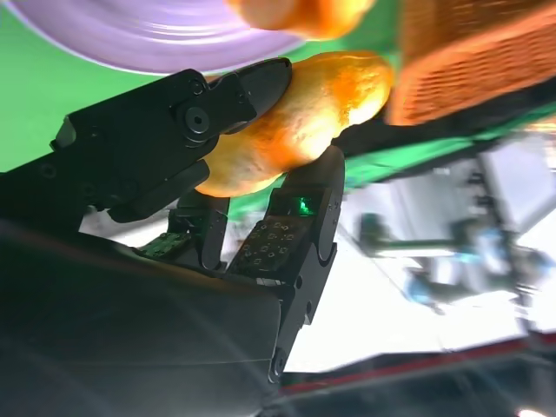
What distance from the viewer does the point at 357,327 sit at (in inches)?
78.89

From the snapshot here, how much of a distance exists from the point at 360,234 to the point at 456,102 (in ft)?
3.841

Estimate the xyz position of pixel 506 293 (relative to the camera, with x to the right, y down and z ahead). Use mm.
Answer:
(1011, 387, 1512)

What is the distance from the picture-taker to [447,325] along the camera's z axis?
1811mm

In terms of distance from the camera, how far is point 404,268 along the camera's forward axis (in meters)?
1.690

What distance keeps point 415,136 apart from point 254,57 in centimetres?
60.1

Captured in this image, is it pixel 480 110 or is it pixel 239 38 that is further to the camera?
pixel 480 110

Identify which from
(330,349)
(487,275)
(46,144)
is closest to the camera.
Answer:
(46,144)

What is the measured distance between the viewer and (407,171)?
1155 mm

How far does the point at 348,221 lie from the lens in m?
1.941

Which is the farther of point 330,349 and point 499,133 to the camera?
point 330,349

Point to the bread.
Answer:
(295, 121)

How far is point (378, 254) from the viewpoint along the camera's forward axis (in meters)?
1.422

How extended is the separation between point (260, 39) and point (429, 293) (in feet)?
5.203

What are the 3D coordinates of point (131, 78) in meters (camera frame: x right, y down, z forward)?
(-0.111, -0.095, 0.245)

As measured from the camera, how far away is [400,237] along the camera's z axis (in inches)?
72.77

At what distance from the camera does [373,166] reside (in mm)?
843

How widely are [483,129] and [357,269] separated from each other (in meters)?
1.332
